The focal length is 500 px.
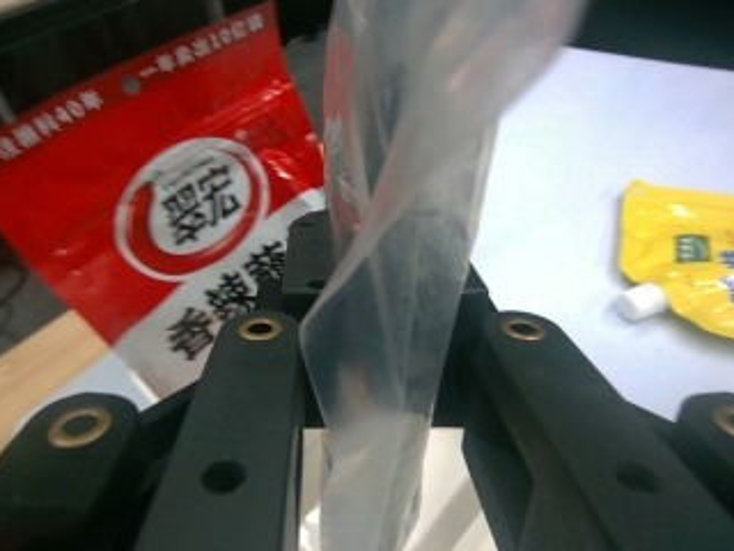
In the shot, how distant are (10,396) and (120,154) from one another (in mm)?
258

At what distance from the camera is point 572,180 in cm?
46.1

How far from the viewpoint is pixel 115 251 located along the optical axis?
22.2 cm

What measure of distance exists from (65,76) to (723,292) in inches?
77.76

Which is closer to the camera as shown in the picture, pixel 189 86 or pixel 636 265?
pixel 189 86

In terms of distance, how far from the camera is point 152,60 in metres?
0.213

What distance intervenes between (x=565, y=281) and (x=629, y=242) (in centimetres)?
5.8

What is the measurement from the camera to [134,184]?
0.729 ft

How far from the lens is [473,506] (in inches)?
10.27

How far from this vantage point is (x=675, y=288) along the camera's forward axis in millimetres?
333

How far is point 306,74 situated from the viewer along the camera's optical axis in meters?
2.284

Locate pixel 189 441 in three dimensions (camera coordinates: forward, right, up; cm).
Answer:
(5.6, -2.0, -1.9)

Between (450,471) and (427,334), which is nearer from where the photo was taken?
(427,334)

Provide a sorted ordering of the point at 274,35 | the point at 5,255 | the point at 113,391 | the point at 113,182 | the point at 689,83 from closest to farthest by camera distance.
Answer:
the point at 113,182, the point at 274,35, the point at 113,391, the point at 689,83, the point at 5,255

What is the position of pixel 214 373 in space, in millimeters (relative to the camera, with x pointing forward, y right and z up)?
(68, -21, -14)

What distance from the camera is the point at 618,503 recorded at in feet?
0.164

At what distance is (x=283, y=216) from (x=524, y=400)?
0.760ft

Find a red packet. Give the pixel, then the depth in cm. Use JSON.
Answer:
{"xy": [157, 216], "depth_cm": 23.5}
